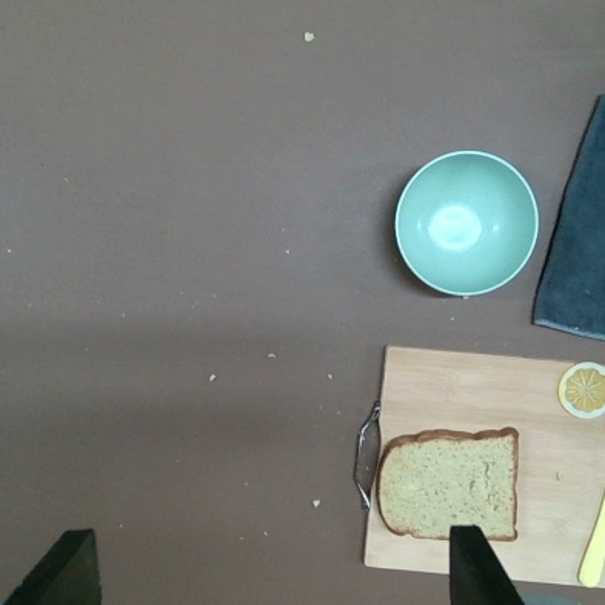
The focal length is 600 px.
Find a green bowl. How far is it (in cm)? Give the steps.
Location: (467, 210)
Edges: (466, 151), (466, 294)
Size in the image = 294 - 151 = 143 px
Real size ~ 13.5 cm
Distance = focal length * real size / size in the image = 600 * 13.5 / 143 = 56.6 cm
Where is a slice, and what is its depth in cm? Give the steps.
Location: (442, 479)
Edges: (377, 483), (514, 483)
Size in the image = 514 - 377 = 137 px
Real size ~ 14.2 cm
Distance = focal length * real size / size in the image = 600 * 14.2 / 137 = 62.2 cm
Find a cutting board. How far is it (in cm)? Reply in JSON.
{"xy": [470, 393], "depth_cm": 60.7}
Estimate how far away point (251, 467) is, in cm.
62.9
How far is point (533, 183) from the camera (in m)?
0.596
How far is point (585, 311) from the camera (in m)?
0.604
